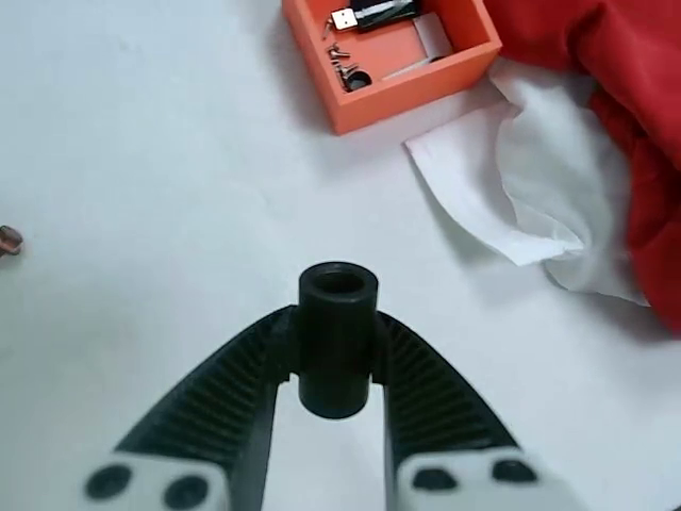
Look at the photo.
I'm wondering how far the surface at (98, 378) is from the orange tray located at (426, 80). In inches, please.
About 10.2 in
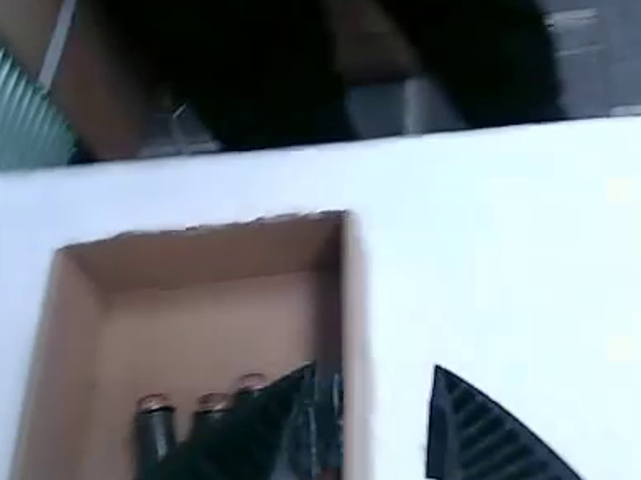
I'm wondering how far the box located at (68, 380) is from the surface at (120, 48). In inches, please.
About 42.5 in
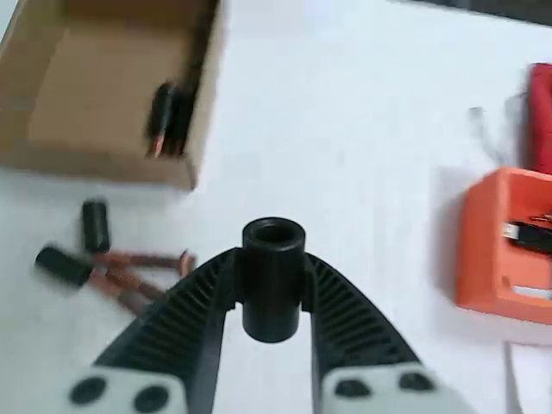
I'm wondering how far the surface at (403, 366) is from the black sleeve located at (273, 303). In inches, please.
About 2.2 in
